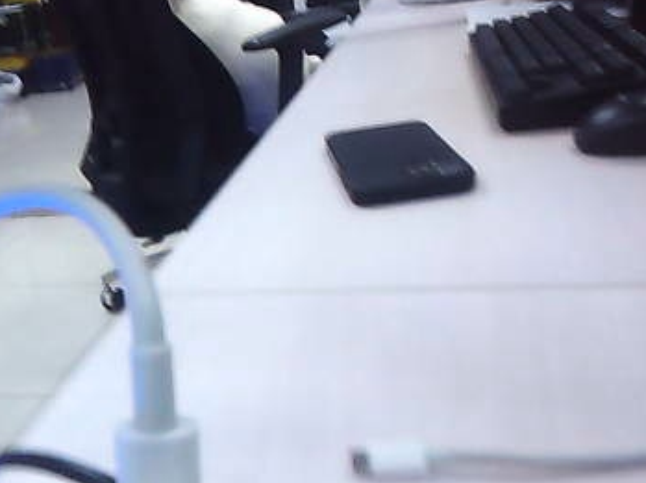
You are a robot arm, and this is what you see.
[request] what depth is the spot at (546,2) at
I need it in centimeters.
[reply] 124.7 cm or so.
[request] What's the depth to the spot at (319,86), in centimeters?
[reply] It's roughly 93.0 cm from the lens.
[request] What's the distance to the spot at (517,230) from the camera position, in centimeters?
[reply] Depth: 49.7 cm.
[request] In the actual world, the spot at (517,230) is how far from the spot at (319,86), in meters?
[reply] It comes to 0.477 m.
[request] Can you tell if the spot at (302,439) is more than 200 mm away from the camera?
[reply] Yes.
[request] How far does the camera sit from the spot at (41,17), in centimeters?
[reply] It's roughly 495.1 cm from the lens.
